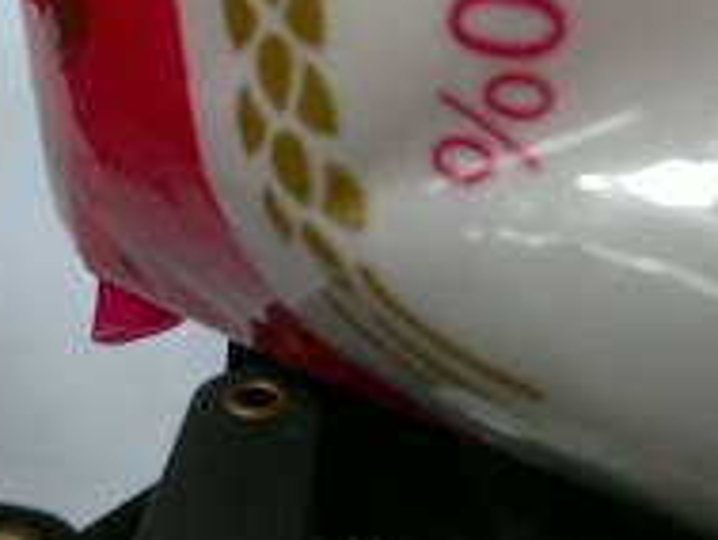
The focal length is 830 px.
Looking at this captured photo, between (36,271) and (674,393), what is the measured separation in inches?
8.67

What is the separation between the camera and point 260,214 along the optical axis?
0.08m

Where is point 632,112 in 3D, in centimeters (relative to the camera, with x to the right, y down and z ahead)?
(1.6, -1.0, 5.2)

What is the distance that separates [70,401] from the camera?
8.14 inches

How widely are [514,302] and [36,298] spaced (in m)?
0.21

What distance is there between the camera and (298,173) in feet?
0.20

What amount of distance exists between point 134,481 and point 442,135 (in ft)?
0.52

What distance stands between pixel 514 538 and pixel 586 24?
0.04 m

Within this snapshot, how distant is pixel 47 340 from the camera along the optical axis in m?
0.22

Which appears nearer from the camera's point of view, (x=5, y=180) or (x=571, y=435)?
(x=571, y=435)

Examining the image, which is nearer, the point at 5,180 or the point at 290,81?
the point at 290,81

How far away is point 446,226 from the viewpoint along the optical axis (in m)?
0.06

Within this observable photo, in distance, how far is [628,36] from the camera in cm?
5.1

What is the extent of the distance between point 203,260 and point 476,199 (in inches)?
1.27

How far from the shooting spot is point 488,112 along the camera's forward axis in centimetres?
5.4

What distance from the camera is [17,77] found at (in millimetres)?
318

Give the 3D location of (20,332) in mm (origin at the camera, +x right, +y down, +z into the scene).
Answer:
(-95, 18, 223)

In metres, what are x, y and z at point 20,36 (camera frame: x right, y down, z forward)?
(-0.149, -0.103, 0.341)

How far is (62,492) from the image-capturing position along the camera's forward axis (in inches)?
7.38

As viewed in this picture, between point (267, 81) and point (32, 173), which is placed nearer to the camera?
point (267, 81)
